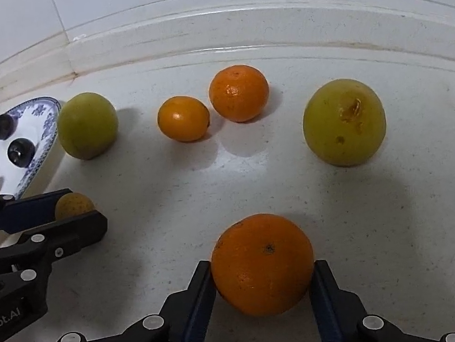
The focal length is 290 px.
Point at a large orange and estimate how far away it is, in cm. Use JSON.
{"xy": [261, 258], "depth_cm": 10.0}
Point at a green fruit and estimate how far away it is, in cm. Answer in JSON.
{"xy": [344, 123], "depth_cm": 13.4}
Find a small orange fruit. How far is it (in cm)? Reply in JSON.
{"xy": [238, 89], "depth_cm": 17.4}
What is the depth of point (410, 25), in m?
0.23
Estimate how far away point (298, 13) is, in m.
0.24
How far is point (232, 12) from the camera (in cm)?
24.2
